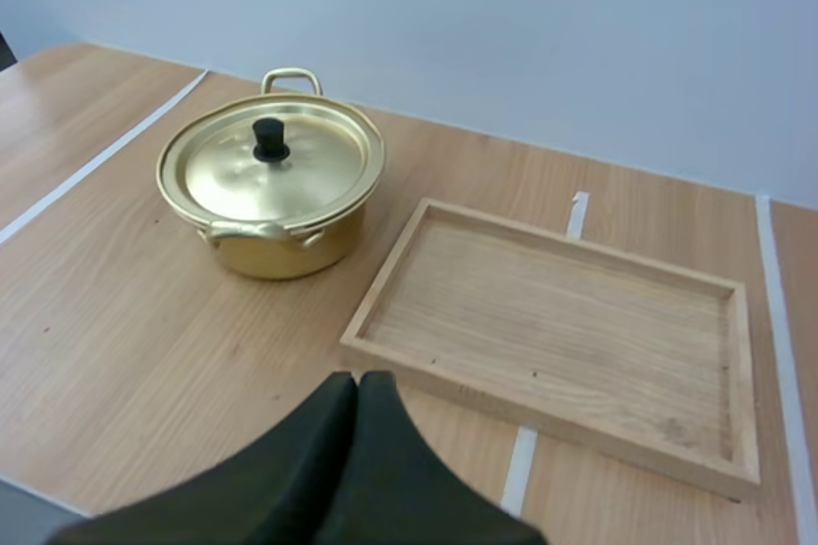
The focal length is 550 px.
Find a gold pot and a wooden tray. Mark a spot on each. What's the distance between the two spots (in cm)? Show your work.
Gold pot: at (275, 171), depth ≈ 40.5 cm
Wooden tray: at (608, 349), depth ≈ 39.0 cm
Difference in the image plane ≈ 27.3 cm
Depth difference = 40.5 − 39.0 = 1.5 cm
Straight-line distance = √(difference in the image plane² + depth difference²) = √(27.3² + 1.5²) = 27.3 cm
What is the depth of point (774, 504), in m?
0.325
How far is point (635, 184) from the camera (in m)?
0.542
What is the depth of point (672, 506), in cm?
32.2
